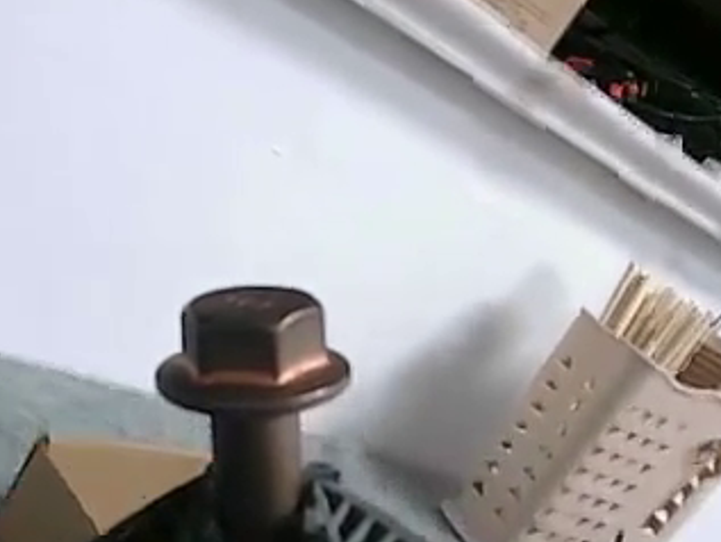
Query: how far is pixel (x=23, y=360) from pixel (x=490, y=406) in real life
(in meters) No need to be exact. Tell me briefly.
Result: roughly 0.34 m
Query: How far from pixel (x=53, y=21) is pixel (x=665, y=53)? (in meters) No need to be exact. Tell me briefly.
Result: Best guess: 0.51 m.
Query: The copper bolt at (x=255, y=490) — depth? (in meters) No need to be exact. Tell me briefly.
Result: Looks like 0.12 m.
